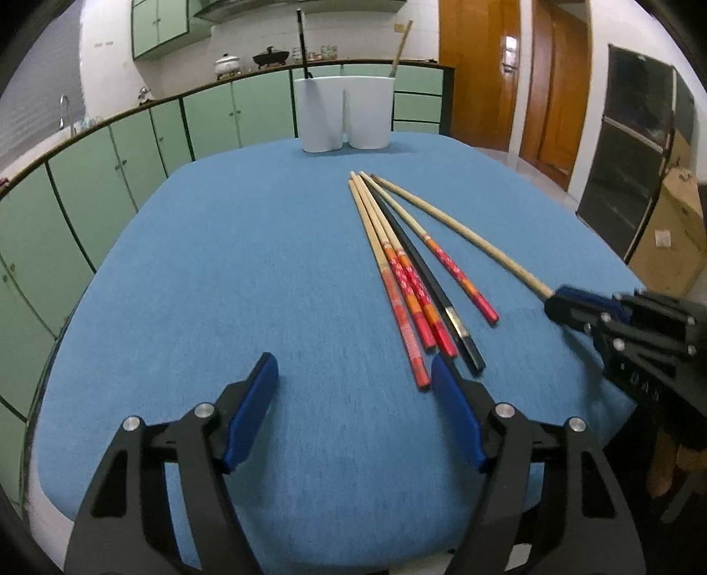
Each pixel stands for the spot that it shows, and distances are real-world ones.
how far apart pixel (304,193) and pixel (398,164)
Roughly 141 millimeters.

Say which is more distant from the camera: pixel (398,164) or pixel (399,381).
Farther: pixel (398,164)

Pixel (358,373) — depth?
124 millimeters or so.

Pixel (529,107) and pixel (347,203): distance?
About 2989 millimeters apart.

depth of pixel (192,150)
About 1773 millimeters from the camera.

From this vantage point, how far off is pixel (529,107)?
It's roughly 1865 millimeters from the lens.

